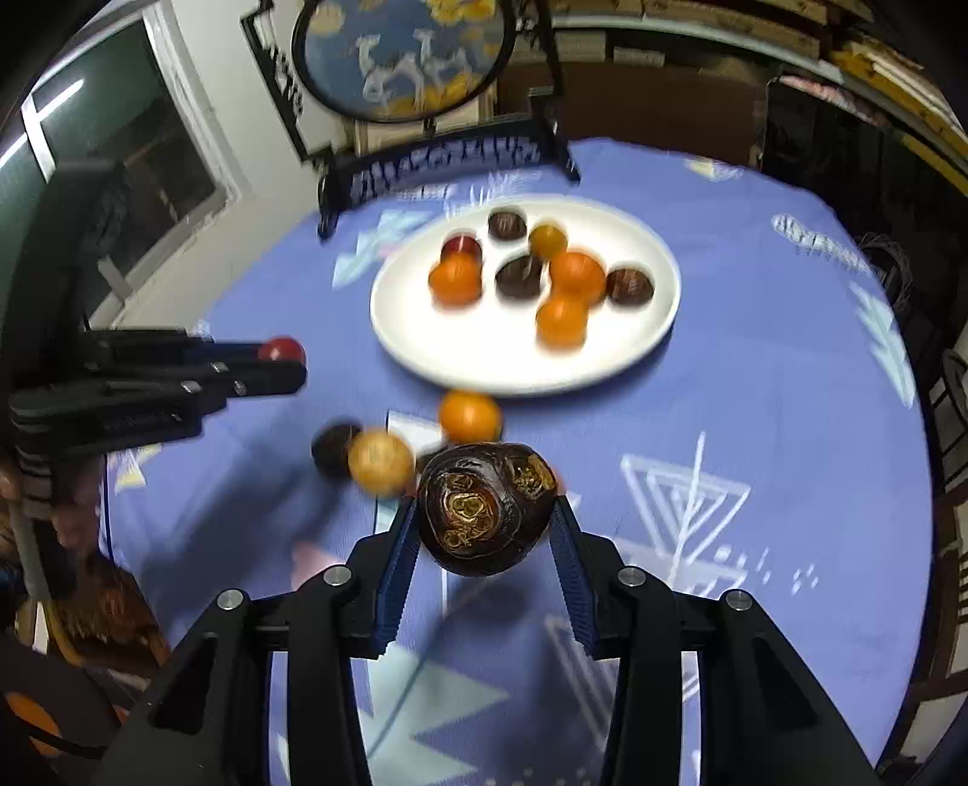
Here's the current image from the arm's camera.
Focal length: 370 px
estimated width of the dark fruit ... 4 cm
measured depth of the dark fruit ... 10 cm
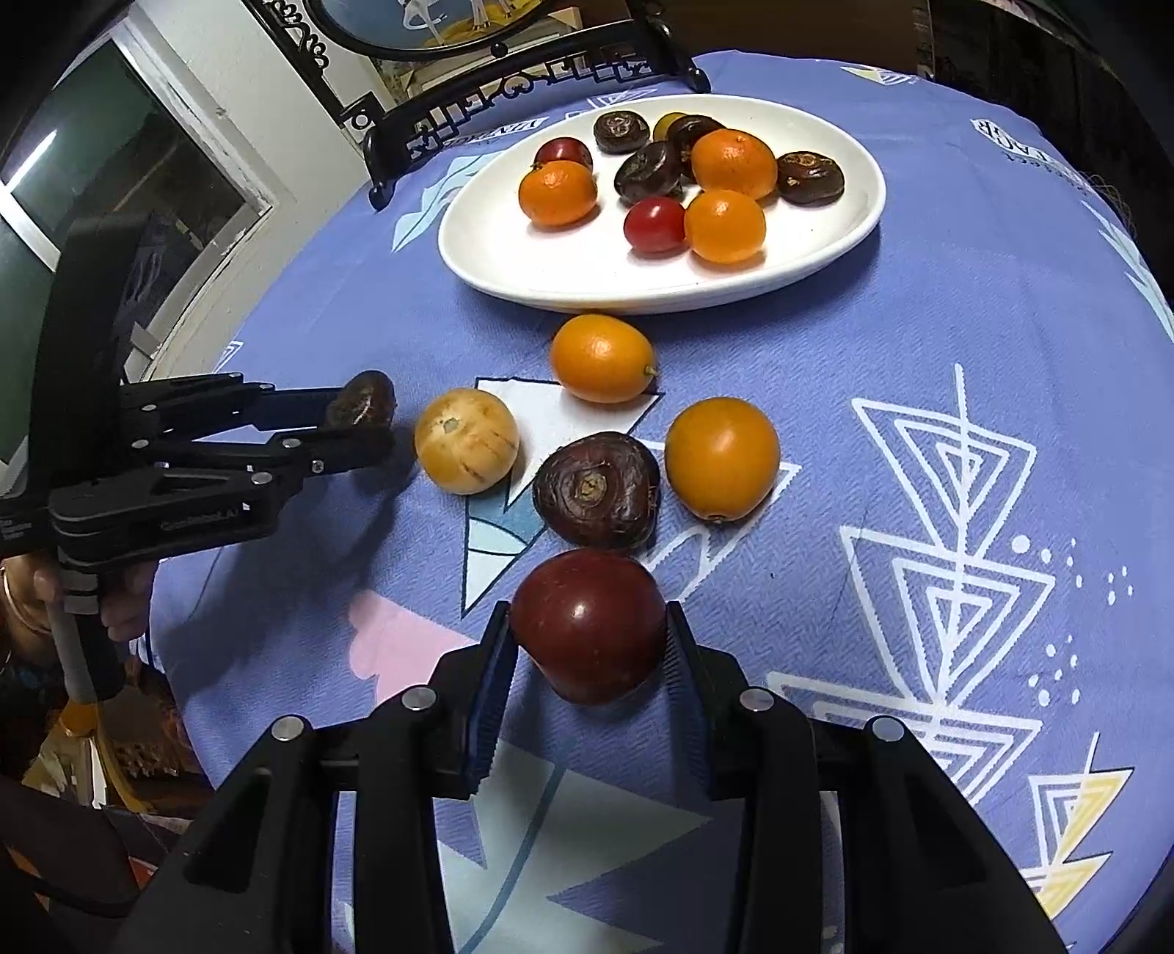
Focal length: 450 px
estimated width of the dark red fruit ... 4 cm
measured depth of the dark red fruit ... 10 cm
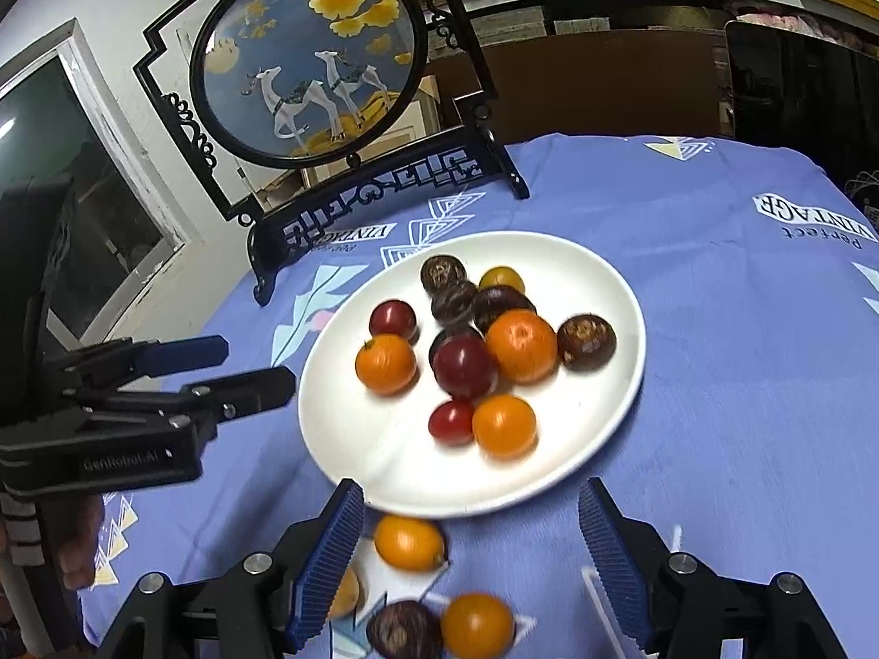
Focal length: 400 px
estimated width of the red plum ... 4 cm
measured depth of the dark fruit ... 18 cm
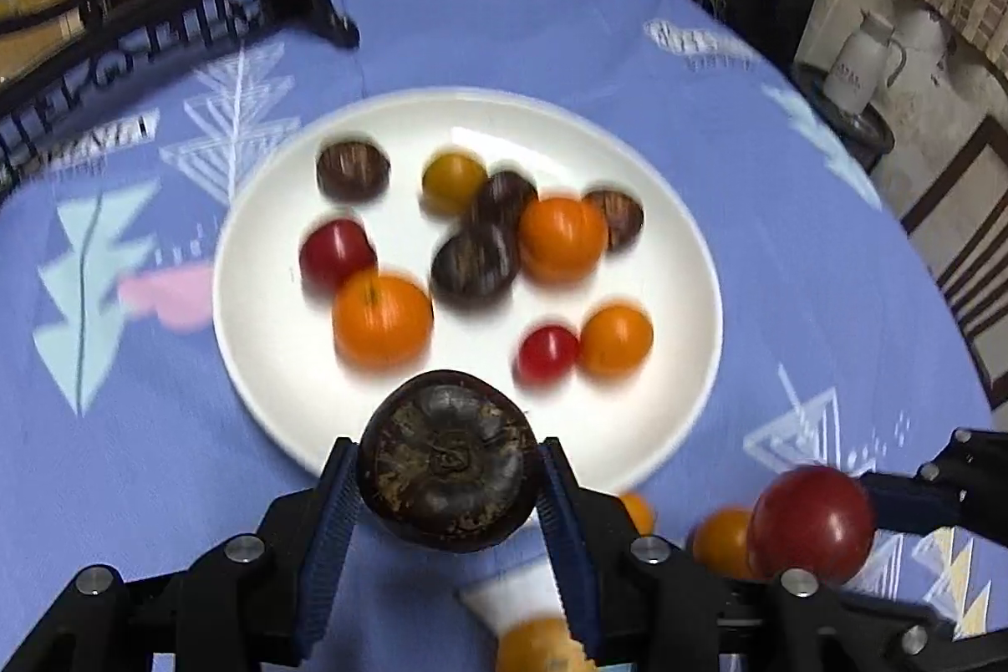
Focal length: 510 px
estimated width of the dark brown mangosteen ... 4 cm
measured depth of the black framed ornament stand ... 30 cm
